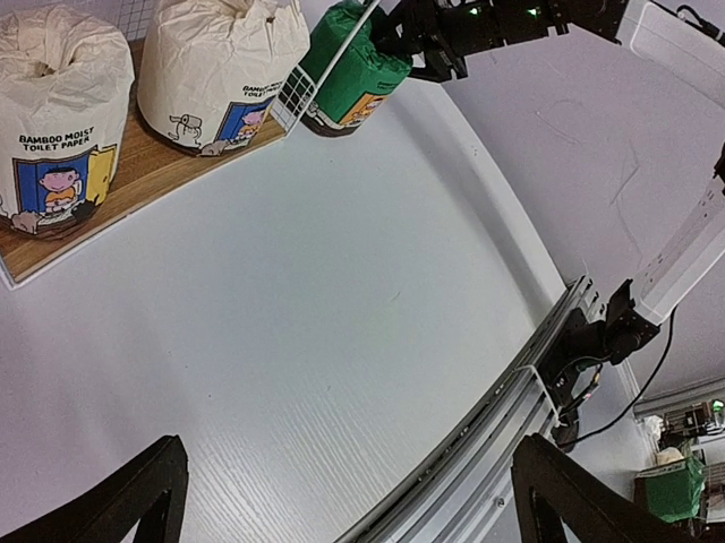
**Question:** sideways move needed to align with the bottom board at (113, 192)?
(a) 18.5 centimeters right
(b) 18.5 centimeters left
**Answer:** b

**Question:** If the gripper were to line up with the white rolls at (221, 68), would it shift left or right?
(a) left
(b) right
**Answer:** a

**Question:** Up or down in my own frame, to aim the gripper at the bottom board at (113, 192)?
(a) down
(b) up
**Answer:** b

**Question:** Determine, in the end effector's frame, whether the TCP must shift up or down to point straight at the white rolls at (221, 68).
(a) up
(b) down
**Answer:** a

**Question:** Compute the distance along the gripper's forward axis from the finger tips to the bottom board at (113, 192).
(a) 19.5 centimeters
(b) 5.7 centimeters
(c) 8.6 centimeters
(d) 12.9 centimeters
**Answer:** a

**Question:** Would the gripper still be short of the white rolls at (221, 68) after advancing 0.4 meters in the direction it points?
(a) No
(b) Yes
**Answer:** a

